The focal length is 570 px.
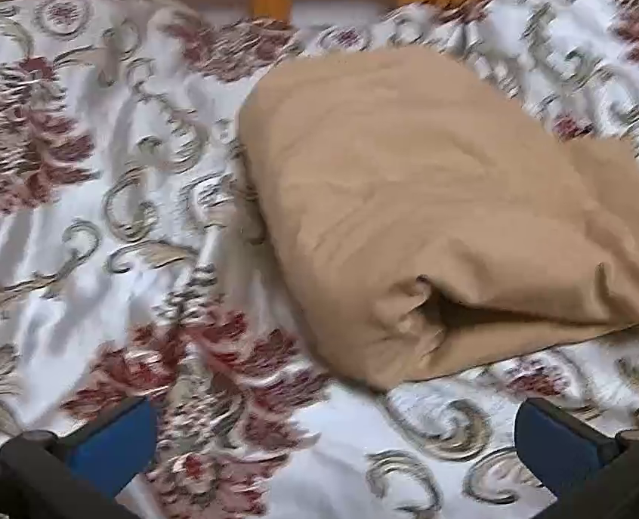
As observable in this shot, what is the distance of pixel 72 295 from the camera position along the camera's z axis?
0.34 m

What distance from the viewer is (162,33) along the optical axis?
57.3cm

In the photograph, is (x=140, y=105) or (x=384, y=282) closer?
(x=384, y=282)

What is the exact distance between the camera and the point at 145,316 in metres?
0.32

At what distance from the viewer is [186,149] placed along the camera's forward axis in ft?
1.55

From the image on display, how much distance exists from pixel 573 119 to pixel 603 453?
19.36 inches

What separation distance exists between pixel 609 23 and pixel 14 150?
625 millimetres

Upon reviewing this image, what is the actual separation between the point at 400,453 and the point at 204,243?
0.19 m

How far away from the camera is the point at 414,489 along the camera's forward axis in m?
0.24

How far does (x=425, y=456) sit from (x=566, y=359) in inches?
4.50

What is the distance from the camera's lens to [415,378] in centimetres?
28.6

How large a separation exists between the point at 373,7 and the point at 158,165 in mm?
405

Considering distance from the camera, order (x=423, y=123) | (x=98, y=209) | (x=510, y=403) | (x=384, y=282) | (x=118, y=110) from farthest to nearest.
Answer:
(x=118, y=110) → (x=98, y=209) → (x=423, y=123) → (x=510, y=403) → (x=384, y=282)

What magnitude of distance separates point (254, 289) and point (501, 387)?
16.0 centimetres

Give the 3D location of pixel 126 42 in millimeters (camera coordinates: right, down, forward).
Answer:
(-207, -231, 542)

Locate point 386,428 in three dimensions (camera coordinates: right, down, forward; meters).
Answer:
(0.033, 0.084, 0.269)

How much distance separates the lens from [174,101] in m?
0.52

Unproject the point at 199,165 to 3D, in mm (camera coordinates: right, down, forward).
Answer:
(-102, -80, 462)

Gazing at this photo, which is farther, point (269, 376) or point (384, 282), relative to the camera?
point (269, 376)

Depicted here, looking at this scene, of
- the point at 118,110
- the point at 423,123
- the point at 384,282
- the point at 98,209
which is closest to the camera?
the point at 384,282

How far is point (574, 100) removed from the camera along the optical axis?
517 millimetres

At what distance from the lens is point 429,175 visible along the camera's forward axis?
327 millimetres

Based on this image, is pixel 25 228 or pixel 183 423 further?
pixel 25 228
